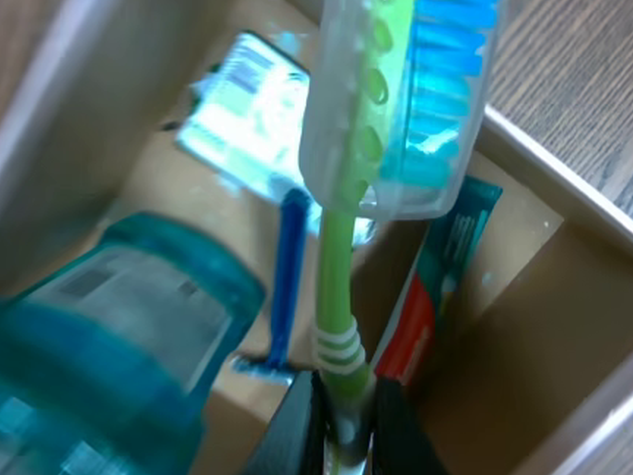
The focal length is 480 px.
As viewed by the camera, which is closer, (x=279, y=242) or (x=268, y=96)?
(x=268, y=96)

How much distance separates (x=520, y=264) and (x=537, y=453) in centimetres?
9.9

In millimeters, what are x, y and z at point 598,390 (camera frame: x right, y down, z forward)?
(89, 49, 146)

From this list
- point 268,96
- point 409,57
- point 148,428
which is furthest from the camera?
point 268,96

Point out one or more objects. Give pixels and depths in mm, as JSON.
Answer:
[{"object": "small packet", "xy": [246, 110], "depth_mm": 192}, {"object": "teal bottle", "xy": [79, 346], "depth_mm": 134}, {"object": "toothpaste tube", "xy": [437, 293], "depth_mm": 219}, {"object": "blue razor", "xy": [290, 277], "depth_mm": 220}, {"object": "green toothbrush", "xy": [345, 183], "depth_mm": 75}]

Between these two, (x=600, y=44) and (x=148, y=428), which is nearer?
(x=148, y=428)

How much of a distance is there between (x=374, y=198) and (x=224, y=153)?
0.133 m

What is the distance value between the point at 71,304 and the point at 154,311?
0.028 meters

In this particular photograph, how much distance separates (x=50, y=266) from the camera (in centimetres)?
20.9

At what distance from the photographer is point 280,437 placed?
0.067 metres

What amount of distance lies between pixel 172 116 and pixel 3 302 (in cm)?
11.0

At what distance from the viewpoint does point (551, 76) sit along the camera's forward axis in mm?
205

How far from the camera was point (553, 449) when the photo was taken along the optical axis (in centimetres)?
14.9

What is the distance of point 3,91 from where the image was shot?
0.227 m

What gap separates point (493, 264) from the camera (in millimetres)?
230

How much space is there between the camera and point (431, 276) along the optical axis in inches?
8.58

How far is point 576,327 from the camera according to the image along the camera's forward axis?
17.2cm

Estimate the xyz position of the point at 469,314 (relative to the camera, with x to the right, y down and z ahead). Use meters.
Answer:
(0.078, 0.039, 0.238)
